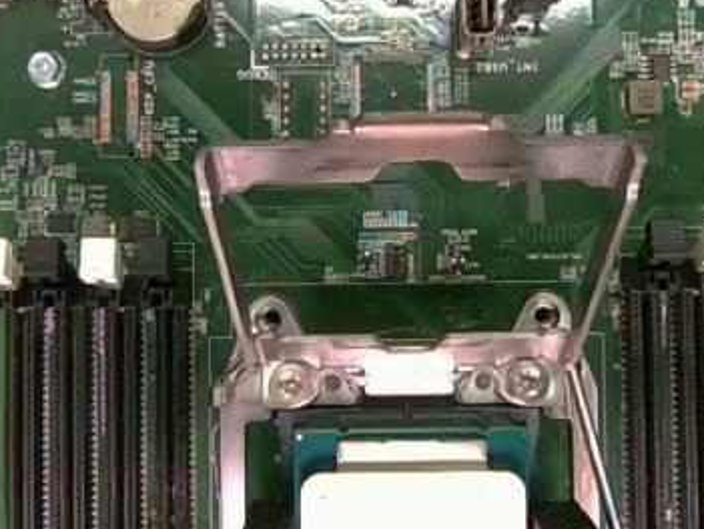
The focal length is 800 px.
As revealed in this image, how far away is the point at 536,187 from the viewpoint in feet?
0.529

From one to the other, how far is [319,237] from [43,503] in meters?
0.077

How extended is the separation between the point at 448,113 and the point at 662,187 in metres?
0.046

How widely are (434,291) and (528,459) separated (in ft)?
0.122

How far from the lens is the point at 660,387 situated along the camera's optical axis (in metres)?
0.158

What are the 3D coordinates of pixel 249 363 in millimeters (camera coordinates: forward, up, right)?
(159, -19, -20)

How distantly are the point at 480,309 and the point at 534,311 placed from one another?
1.1 cm

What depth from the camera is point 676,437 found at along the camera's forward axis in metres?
0.158

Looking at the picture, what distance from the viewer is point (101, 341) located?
16.0 cm

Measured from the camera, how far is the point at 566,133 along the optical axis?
161mm

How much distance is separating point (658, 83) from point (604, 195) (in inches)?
0.99

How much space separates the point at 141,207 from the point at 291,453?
0.059m

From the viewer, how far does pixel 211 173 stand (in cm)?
10.9

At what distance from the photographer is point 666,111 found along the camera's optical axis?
0.160 m

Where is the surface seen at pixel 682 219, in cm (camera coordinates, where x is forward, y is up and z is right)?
(16.0, 0.9, 6.8)

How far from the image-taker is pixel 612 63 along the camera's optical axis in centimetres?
16.0

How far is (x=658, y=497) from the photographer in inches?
6.25

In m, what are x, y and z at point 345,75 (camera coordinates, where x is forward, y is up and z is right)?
(0.162, 0.039, -0.001)
